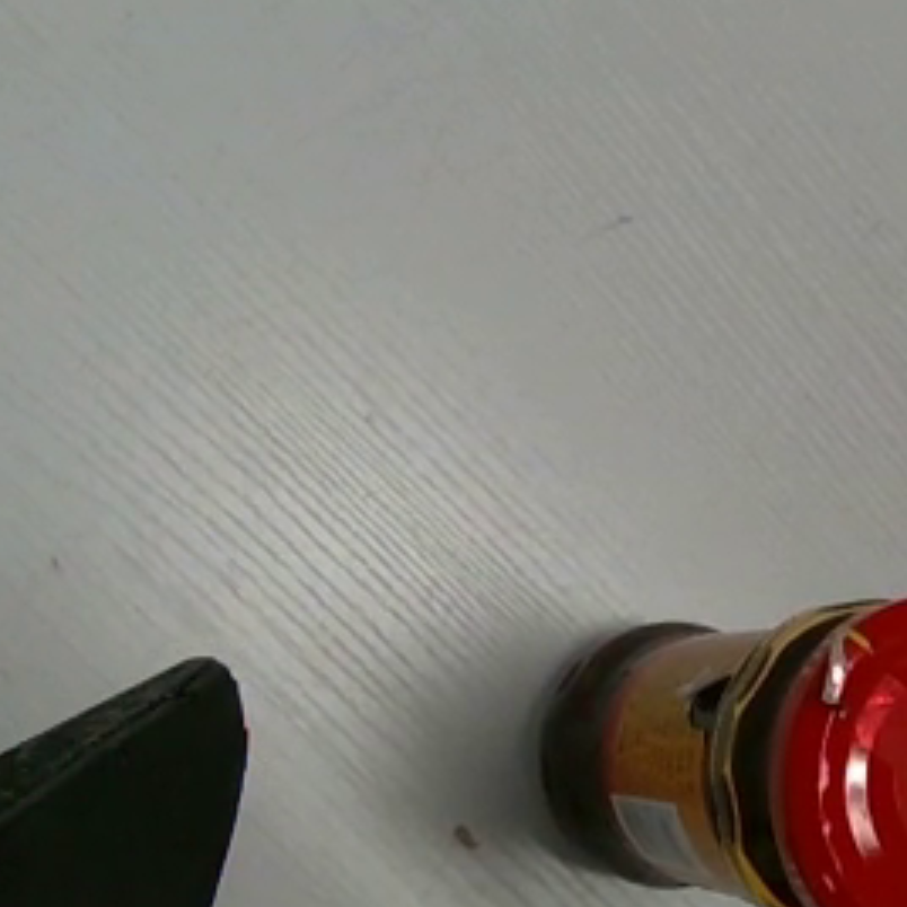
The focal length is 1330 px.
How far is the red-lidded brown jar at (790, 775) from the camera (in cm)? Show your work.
Physical span ≈ 5.5 cm
Edge pixels: (758, 905), (832, 606)
Span in pixels = √((832 - 758)² + (905 - 606)²) = 308 px
Depth = focal length · physical span / span in pixels = 1330 · 5.5 / 308 = 23.8 cm
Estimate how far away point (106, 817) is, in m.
0.113
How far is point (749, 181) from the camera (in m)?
0.383
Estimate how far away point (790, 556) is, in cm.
37.6
